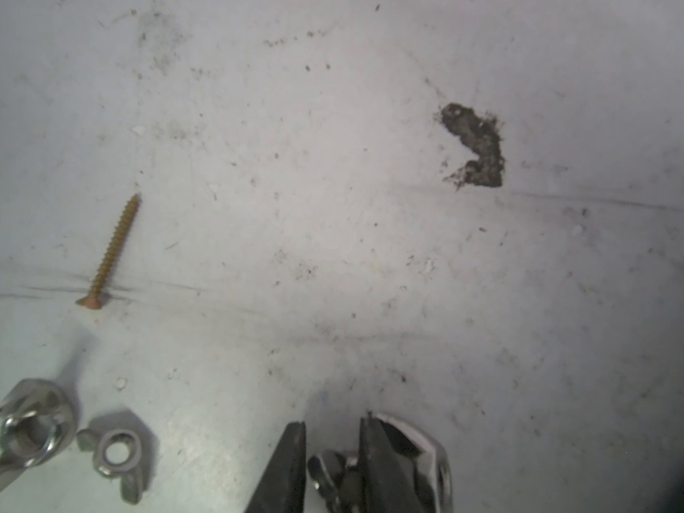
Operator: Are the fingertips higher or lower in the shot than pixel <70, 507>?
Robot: higher
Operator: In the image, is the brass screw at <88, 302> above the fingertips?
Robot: yes
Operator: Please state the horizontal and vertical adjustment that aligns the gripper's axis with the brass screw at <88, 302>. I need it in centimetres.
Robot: left: 7.8 cm / up: 3.1 cm
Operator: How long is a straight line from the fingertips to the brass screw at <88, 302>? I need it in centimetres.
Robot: about 8.7 cm
